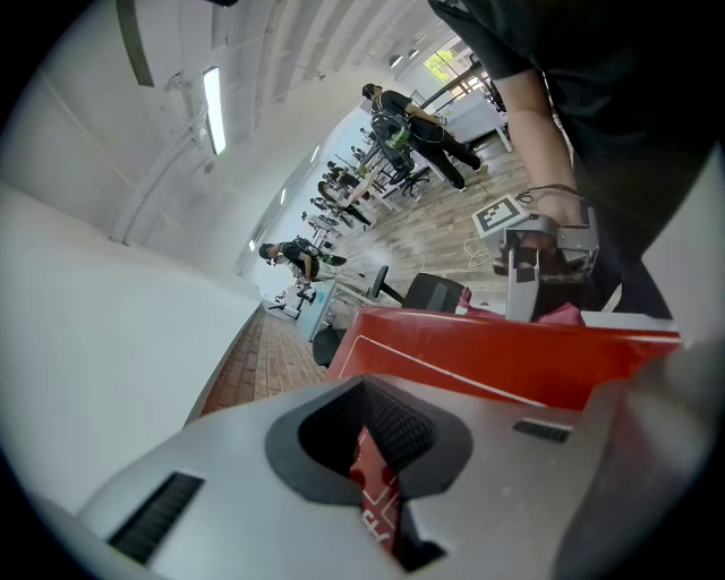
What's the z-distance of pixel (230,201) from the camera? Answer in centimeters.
~231.4 centimeters
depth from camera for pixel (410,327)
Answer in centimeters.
~11.7 centimeters
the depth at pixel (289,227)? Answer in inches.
~150.8 inches
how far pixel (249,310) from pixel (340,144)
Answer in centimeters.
~448.1 centimeters
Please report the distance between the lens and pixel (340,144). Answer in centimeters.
~349.6 centimeters
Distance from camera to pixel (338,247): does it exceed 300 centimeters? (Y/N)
Y
